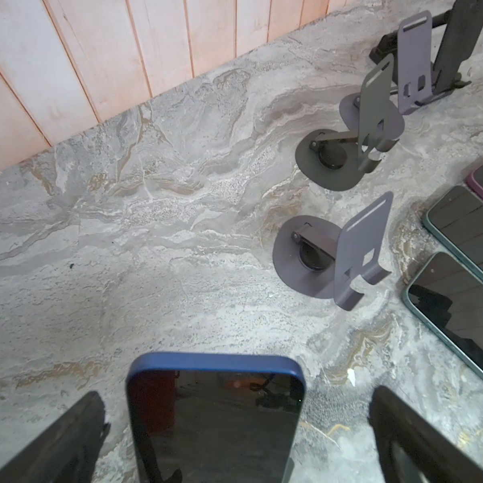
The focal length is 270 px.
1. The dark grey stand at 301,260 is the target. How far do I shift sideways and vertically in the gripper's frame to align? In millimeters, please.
63 mm to the right; 43 mm down
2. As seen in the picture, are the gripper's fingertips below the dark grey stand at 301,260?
yes
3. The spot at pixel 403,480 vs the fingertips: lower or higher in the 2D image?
lower
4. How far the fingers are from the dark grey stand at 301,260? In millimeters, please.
185 mm
